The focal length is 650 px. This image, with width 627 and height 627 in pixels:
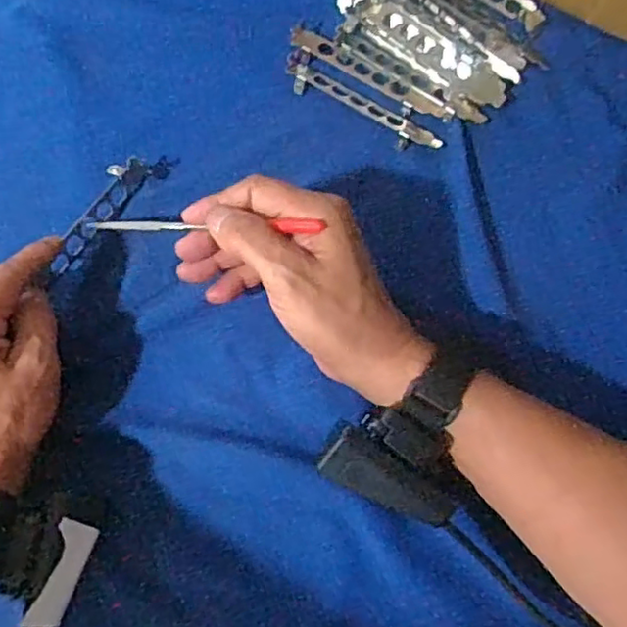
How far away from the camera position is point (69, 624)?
0.35 m

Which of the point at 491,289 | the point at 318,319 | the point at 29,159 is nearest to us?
the point at 318,319

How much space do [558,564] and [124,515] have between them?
0.24m

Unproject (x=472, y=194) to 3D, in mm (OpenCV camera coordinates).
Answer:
(104, -78, 426)

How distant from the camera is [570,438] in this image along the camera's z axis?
0.32 metres

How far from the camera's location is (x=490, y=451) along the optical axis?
328mm

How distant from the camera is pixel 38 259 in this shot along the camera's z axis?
383 mm

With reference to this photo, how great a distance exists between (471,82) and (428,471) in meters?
0.28

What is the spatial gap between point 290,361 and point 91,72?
0.870 feet

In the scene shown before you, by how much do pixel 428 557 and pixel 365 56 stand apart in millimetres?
337

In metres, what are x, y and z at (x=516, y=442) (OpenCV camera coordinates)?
(0.100, 0.064, 0.323)

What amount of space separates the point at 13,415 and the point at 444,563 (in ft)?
0.79

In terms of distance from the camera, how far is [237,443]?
0.39m

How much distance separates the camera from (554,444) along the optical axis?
1.050ft

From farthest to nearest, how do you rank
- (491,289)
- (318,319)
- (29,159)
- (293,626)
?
(29,159) > (491,289) > (293,626) > (318,319)

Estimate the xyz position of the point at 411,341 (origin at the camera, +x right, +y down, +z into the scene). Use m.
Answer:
(0.051, 0.014, 0.338)

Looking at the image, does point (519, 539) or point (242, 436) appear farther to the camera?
point (242, 436)

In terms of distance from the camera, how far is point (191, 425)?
1.278ft

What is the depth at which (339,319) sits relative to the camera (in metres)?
0.33

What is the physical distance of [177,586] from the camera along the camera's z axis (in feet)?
1.21

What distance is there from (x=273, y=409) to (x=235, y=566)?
9.0cm

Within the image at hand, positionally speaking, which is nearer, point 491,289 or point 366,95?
point 491,289

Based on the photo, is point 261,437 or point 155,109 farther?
point 155,109
